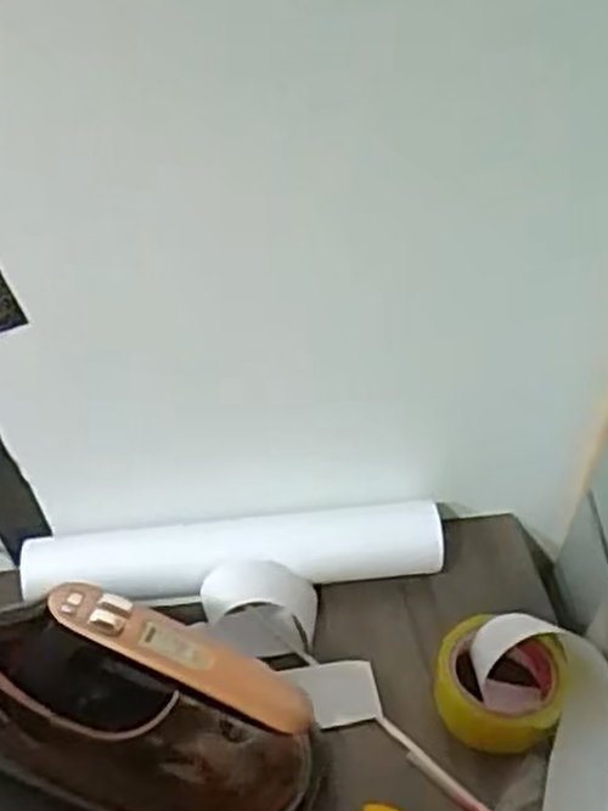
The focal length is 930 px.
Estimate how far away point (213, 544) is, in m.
0.784
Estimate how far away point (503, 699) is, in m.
0.700
